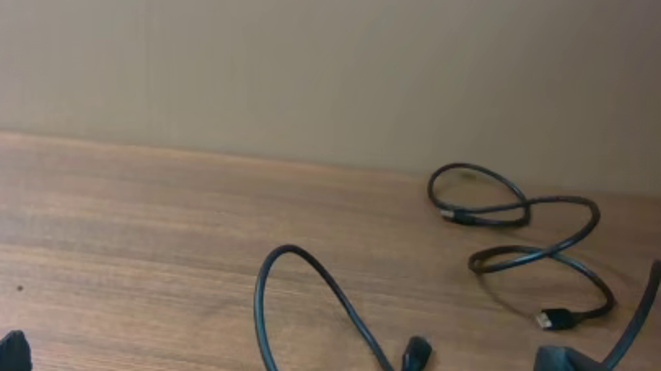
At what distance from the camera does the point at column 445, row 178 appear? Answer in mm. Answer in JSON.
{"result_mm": 627}
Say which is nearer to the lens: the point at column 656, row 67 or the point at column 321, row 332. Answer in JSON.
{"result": "point at column 321, row 332"}
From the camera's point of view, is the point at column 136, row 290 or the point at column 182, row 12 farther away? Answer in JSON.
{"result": "point at column 182, row 12"}
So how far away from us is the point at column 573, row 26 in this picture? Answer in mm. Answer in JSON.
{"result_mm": 566}
